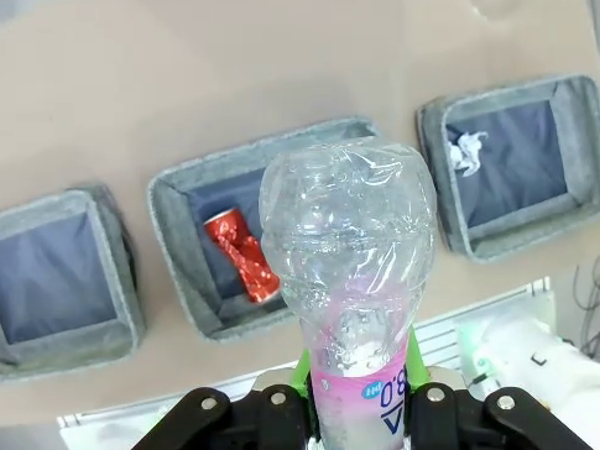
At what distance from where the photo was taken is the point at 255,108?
1.897 ft

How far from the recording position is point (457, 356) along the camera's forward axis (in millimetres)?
840

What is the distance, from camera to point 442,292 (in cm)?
65.5

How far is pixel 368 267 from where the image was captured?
3.84 inches

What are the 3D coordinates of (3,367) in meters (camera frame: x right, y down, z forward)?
(-0.456, 0.212, 0.554)

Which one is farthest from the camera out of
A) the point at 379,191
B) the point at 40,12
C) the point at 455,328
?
the point at 455,328

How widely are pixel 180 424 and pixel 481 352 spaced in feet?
2.751

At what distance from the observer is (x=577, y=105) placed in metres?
0.603

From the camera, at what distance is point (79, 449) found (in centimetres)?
75.2

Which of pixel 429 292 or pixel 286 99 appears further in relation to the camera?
pixel 429 292

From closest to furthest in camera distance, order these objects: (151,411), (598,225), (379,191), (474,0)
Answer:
(379,191) < (474,0) < (598,225) < (151,411)

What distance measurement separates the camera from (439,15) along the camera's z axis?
58.6cm

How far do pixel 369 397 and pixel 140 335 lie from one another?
1.648ft

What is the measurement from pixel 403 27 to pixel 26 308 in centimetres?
68.2

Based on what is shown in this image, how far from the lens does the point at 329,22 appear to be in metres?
0.571

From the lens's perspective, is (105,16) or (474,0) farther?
(474,0)

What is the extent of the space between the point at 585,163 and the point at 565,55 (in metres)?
0.188

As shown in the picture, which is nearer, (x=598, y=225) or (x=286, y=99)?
(x=286, y=99)

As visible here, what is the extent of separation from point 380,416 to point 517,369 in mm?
740

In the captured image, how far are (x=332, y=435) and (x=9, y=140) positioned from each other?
624 mm

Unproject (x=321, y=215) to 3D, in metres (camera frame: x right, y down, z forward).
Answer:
(0.005, -0.002, 0.098)

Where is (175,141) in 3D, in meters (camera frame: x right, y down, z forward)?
(-0.166, -0.109, 0.572)

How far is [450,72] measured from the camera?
60.2 cm
